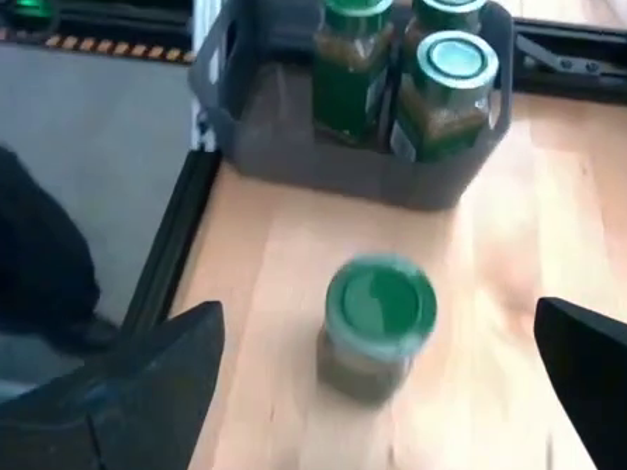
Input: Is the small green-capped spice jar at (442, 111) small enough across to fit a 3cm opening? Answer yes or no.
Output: No
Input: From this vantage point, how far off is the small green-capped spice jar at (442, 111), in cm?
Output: 25.0cm
